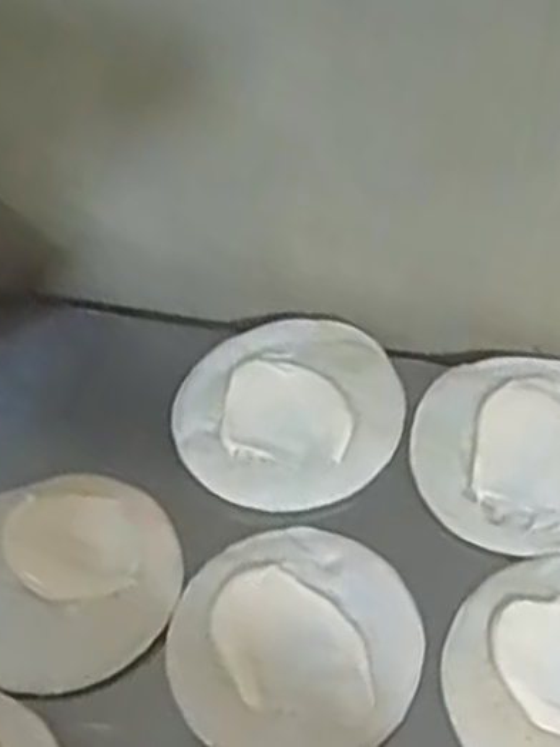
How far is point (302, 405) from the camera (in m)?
0.760
